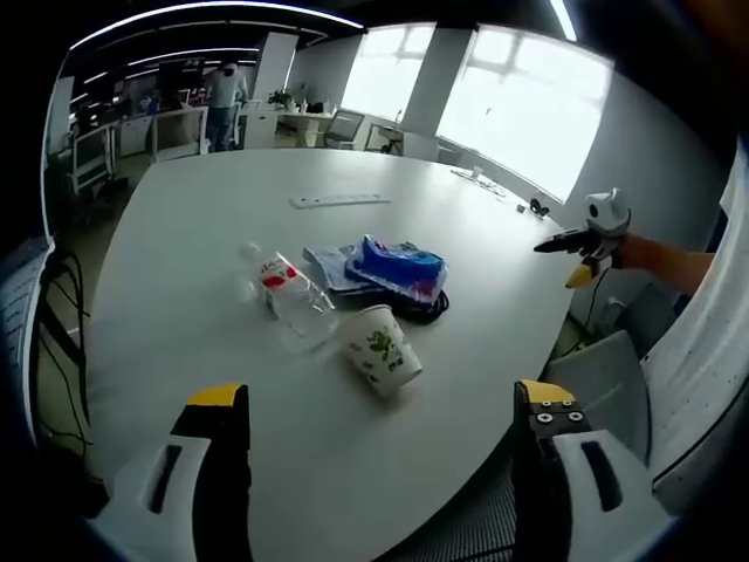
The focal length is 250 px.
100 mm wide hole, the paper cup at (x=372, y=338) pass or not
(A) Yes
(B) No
A
